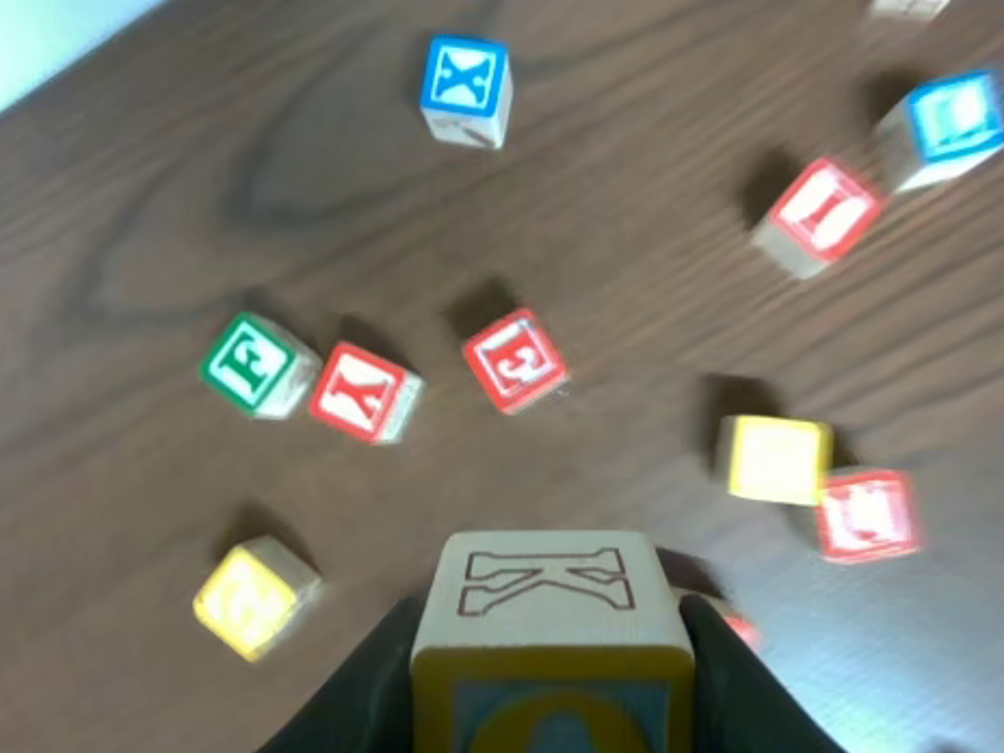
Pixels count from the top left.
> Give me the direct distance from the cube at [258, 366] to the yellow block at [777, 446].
20.2 cm
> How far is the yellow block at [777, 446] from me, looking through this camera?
26.3 cm
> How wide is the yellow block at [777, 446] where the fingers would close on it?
3.6 cm
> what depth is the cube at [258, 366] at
27.5 cm
